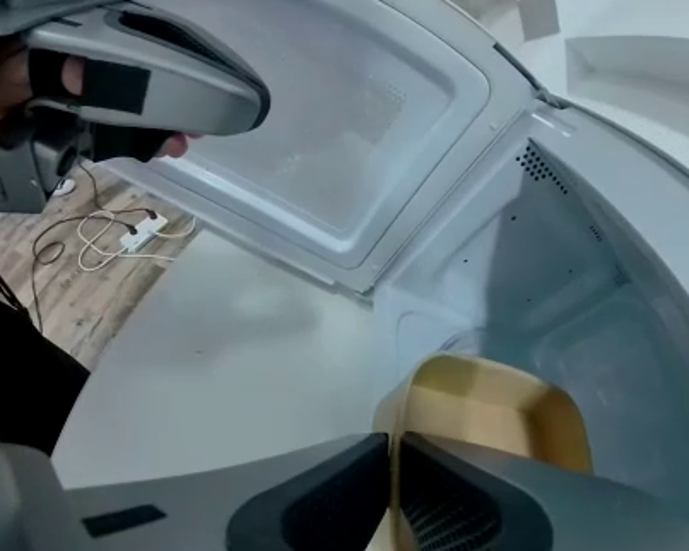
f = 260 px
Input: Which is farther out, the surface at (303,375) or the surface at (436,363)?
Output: the surface at (303,375)
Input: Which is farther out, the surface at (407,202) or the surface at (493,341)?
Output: the surface at (493,341)
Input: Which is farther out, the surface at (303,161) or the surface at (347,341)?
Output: the surface at (347,341)
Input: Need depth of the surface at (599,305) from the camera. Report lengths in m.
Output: about 0.237 metres
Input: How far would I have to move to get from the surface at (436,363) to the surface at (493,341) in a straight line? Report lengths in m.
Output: about 0.207 metres
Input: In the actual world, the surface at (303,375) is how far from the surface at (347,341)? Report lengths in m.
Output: about 0.059 metres
